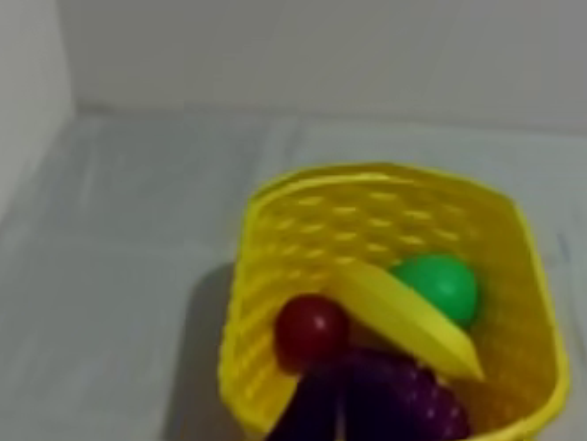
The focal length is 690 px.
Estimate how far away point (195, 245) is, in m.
0.59
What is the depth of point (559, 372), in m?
0.35
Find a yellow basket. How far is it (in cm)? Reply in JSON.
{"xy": [377, 213], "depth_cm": 51.1}
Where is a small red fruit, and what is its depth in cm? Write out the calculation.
Position in the image: (310, 319)
Edge pixels: (276, 341), (346, 316)
Apparent size = sqrt((346 - 276)^2 + (341 - 316)^2) = 74 px
Actual size ≈ 5.1 cm
Depth = focal length * actual size / apparent size = 690 * 5.1 / 74 = 47.6 cm
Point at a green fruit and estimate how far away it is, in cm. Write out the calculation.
Position in the image: (434, 273)
Edge pixels: (413, 257), (477, 307)
Apparent size = sqrt((477 - 413)^2 + (307 - 257)^2) = 81 px
Actual size ≈ 5.8 cm
Depth = focal length * actual size / apparent size = 690 * 5.8 / 81 = 49.4 cm
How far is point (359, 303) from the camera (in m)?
0.46
